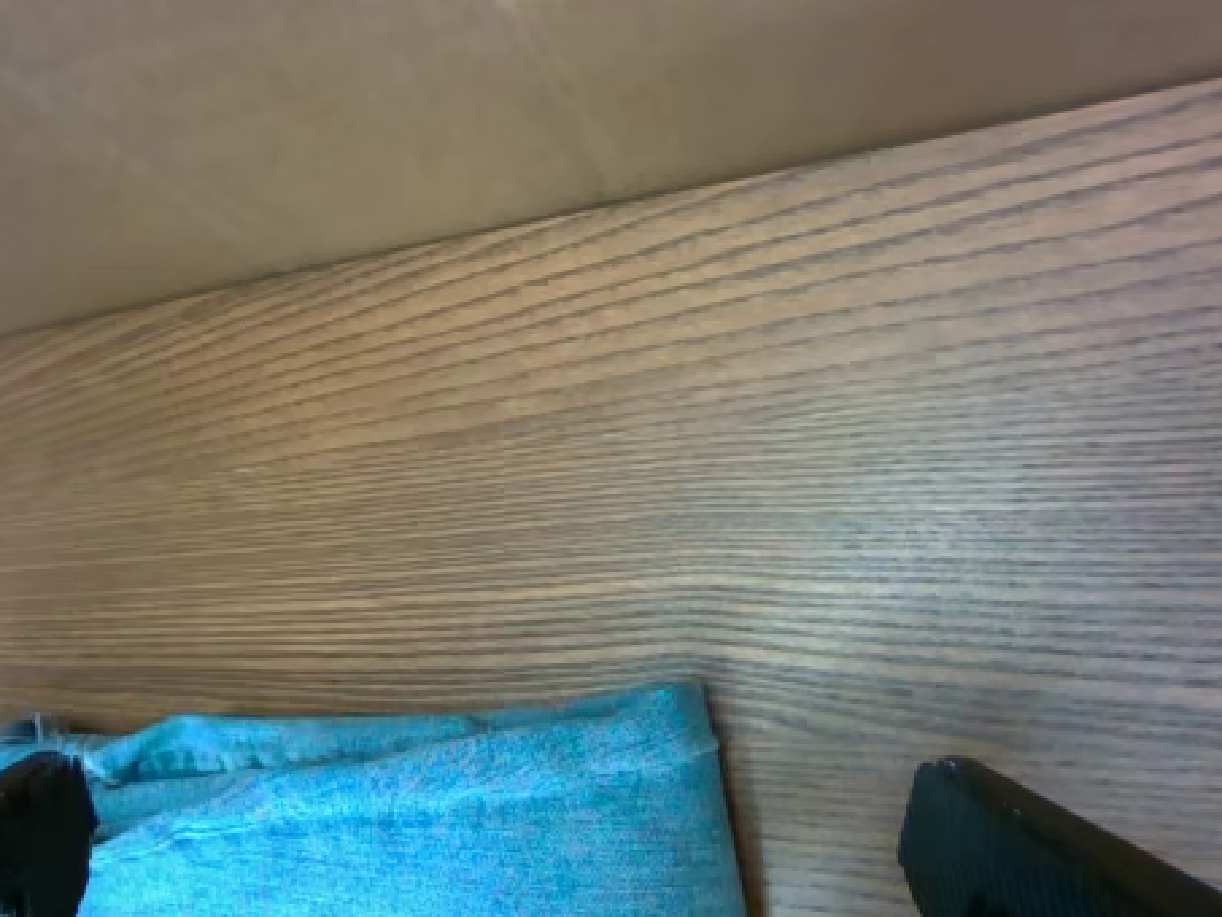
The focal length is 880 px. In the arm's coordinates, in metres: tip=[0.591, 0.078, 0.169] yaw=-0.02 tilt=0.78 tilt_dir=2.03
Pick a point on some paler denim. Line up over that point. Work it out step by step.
Paler denim: at (500, 837)
Spot straight below the gripper: (752, 739)
Error right in the picture ≈ -0.062 m
Error up in the picture ≈ -0.025 m
Picture right, in the arm's axes = (cos(yaw), sin(yaw)) = (cos(-0.02), sin(-0.02)) = (1.000, -0.020)
Picture up, in the arm's axes = (-sin(yaw), cos(yaw)) = (0.020, 1.000)
Move = error right * picture right + error up * picture up = -0.062 * (1.000, -0.020) + (-0.025) * (0.020, 1.000) = (-0.062, -0.024) m
New position = tip + move = (0.591, 0.078) + (-0.062, -0.024) = (0.529, 0.054) m
Distance to move = sqrt((-0.062)^2 + (-0.024)^2) = 0.066 m
Already lined up (within 0.02 m)? 0.066 >= 0.02, so no
